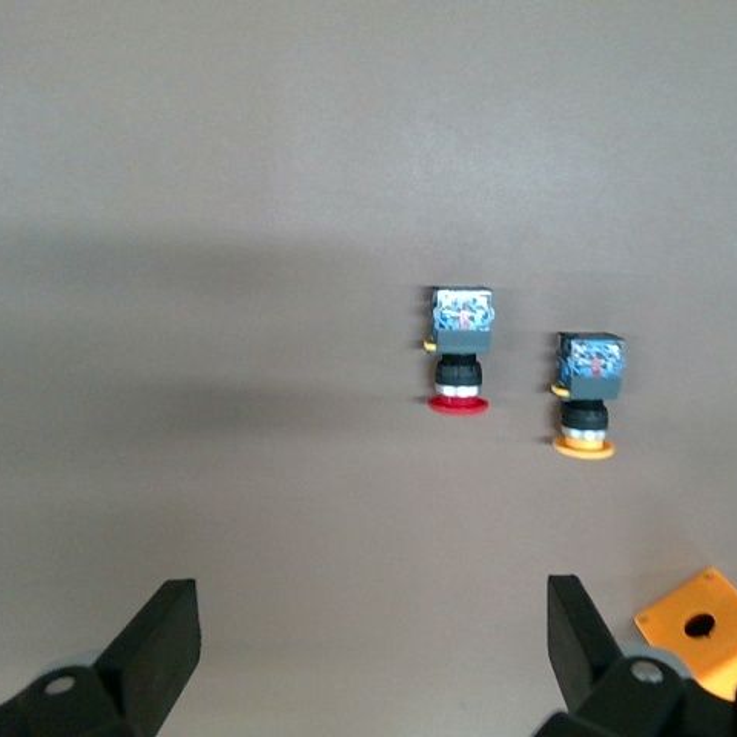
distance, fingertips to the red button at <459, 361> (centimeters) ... 20.7
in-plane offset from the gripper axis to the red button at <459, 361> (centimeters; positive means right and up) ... [4.1, 4.3]
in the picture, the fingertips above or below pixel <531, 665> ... above
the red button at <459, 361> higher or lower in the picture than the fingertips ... higher
